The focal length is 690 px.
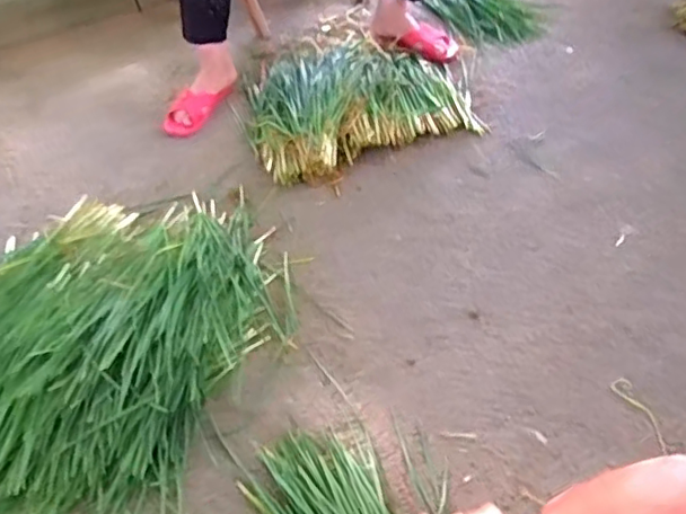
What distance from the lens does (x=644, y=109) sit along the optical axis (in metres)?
1.482

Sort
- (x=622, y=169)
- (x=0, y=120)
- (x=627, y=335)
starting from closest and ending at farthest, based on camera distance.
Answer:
(x=627, y=335) → (x=622, y=169) → (x=0, y=120)

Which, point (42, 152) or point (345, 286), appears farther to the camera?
point (42, 152)

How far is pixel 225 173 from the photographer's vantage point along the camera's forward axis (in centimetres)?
143.7

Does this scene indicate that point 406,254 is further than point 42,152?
No

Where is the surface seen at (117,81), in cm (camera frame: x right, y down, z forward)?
(-57.8, -45.0, 176.7)

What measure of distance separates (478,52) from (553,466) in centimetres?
111.3

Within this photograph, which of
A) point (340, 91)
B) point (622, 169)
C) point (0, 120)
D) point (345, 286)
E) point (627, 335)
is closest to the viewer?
point (627, 335)

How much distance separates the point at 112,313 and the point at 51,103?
875 millimetres

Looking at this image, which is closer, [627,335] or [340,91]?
[627,335]

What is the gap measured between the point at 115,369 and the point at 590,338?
71.9cm

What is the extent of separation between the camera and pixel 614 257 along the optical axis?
118.2 centimetres

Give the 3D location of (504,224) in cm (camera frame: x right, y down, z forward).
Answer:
(29.4, -5.8, 125.1)

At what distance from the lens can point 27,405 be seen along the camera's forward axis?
100.7 cm

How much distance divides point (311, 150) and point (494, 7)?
2.662 feet

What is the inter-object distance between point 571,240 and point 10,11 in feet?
5.480

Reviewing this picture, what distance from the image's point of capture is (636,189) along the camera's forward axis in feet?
4.237

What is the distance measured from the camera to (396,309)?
3.724ft

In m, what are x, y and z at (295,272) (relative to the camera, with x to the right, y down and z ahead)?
(-0.085, 0.027, 1.224)

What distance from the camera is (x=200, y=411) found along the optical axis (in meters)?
1.009

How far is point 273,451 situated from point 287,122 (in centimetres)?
74.3

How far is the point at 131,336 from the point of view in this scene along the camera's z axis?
40.35 inches

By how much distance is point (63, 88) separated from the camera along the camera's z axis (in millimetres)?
1758
